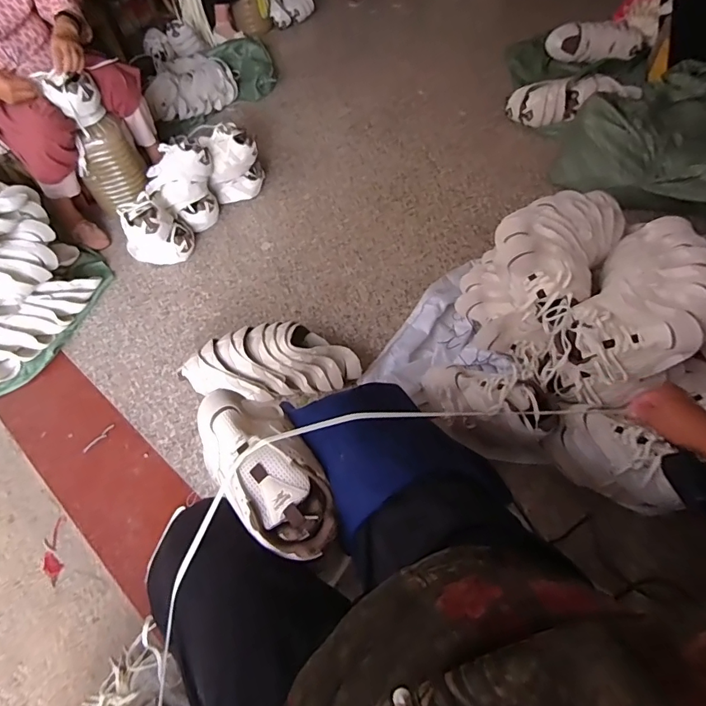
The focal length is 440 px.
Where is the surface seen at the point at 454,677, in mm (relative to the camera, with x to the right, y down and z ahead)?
(54, 178, 270)

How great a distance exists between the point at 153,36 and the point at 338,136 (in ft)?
3.456

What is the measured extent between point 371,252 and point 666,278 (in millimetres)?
702

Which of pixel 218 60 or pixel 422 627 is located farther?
pixel 218 60

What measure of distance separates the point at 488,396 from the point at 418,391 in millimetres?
191

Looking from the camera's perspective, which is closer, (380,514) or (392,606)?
(392,606)

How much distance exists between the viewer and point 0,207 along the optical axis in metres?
0.981

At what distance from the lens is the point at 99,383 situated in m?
1.119

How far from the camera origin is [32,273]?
1071 millimetres

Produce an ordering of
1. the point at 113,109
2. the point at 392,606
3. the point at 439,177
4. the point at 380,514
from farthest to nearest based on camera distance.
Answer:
the point at 439,177 → the point at 113,109 → the point at 380,514 → the point at 392,606

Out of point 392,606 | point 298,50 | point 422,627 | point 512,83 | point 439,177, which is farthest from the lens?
point 298,50

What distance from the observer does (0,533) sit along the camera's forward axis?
98.2 centimetres

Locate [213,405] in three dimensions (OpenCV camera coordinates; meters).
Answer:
(-0.185, 0.066, 0.567)

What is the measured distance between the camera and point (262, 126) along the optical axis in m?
1.632

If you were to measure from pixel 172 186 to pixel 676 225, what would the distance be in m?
1.240

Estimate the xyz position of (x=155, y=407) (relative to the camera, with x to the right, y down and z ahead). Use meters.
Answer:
(-0.499, 0.132, 1.078)

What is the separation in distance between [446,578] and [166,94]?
1796mm

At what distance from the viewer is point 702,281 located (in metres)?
0.796

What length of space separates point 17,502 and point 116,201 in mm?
901

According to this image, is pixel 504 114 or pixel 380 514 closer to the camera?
pixel 380 514

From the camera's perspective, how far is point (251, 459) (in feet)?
1.754

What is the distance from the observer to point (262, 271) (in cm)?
127.7

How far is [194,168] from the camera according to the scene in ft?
4.005
